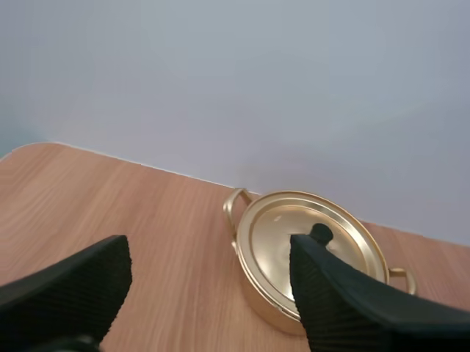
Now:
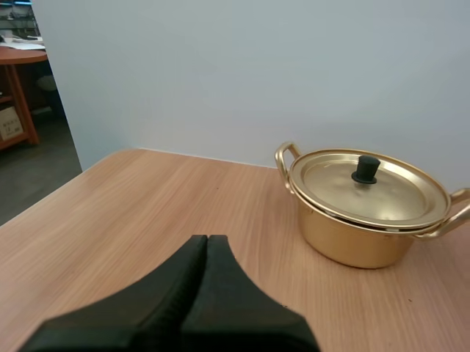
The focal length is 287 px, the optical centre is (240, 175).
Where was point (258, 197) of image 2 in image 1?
[199, 230]
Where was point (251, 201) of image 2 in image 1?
[191, 235]
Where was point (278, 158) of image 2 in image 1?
[226, 209]
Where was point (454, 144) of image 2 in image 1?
[398, 188]
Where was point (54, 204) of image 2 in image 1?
out of view
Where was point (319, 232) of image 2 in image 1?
[261, 304]
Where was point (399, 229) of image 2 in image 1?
hidden
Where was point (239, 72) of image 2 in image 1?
[189, 80]
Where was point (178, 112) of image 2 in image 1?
[109, 110]
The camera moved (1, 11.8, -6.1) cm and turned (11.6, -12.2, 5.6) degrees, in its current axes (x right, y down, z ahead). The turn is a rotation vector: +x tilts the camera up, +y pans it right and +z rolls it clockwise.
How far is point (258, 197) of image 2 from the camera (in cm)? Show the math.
Match in image 1: (199, 230)
Lens distortion: small
With the camera's turn undone = (199, 230) rotated by (-11.6, 12.2, -5.6) degrees = (269, 294)
Disparity in y = 294 - 197 = 97 px
Pixels from centre = 294 - 175 = 119 px
Depth = (focal length · move down - pixels from centre · move ahead) / disparity = (287 · 11.8 - 119 · (-6.1)) / 97 = (3386.6 - (-725.9)) / 97 = 4112.5 / 97 = 42.4 cm
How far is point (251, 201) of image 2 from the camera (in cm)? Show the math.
Match in image 1: (191, 235)
Lens distortion: small
With the camera's turn undone = (191, 235) rotated by (-11.6, 12.2, -5.6) degrees = (261, 300)
Disparity in y = 300 - 201 = 99 px
Pixels from centre = 300 - 175 = 125 px
Depth = (focal length · move down - pixels from centre · move ahead) / disparity = (287 · 11.8 - 125 · (-6.1)) / 99 = (3386.6 - (-762.5)) / 99 = 4149.1 / 99 = 41.9 cm
